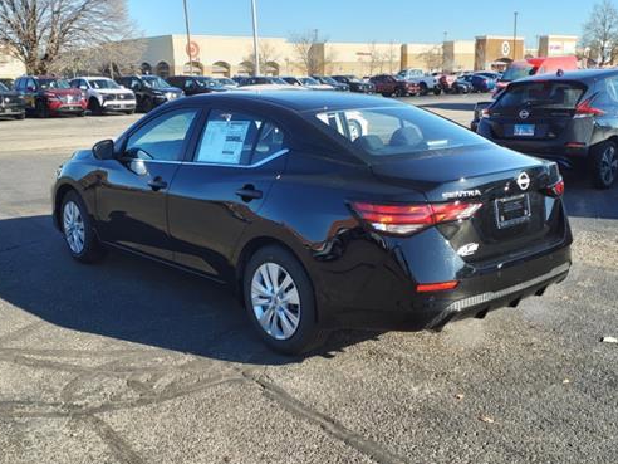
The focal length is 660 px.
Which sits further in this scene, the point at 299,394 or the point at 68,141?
the point at 68,141

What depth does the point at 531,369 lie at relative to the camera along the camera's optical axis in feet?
13.0

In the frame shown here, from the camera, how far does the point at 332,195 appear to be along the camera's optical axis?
3783 mm

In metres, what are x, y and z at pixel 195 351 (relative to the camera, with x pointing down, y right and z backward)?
(0.78, -0.74, -4.28)

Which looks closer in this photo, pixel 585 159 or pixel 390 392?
pixel 390 392

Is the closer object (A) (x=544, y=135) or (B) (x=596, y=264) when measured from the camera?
(B) (x=596, y=264)

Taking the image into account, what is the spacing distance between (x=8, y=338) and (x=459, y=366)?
10.1ft

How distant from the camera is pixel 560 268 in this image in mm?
4244

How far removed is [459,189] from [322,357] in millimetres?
1368

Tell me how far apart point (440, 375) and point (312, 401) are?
807 millimetres

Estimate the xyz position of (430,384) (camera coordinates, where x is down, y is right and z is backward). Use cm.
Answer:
(86, 69, -379)

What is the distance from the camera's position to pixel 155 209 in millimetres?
5104

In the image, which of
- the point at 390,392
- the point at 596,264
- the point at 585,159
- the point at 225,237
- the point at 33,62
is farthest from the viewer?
the point at 33,62

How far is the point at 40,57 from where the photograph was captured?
173 feet

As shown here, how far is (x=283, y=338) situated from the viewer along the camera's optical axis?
163 inches

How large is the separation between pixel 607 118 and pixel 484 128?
61.8 inches

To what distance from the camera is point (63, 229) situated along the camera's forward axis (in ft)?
21.6

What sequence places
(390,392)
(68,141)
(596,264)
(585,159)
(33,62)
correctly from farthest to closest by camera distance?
(33,62) → (68,141) → (585,159) → (596,264) → (390,392)

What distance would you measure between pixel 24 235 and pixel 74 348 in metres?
3.80

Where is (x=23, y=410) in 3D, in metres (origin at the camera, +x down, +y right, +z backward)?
(0.98, -1.57, -3.57)

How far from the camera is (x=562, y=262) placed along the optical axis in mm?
4248

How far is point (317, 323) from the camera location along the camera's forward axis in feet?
12.9

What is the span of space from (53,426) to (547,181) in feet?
10.5
